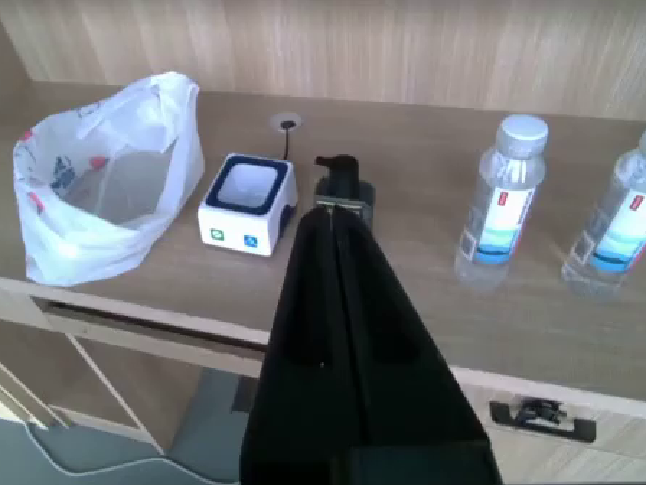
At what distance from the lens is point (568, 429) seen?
1.788 ft

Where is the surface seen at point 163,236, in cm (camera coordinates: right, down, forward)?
(-18.8, -0.8, 54.4)

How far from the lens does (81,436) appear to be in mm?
1026

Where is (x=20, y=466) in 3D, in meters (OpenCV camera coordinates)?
(-0.666, 0.496, 0.984)

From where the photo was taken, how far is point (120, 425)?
0.959m

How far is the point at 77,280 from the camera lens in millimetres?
495

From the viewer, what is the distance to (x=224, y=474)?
38.56 inches

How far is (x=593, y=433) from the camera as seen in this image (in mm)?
538

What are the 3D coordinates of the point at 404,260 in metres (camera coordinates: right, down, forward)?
(0.088, 0.019, 0.524)

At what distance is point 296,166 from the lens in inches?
24.78

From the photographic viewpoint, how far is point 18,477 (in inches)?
38.25

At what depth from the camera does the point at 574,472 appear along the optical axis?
0.636 metres
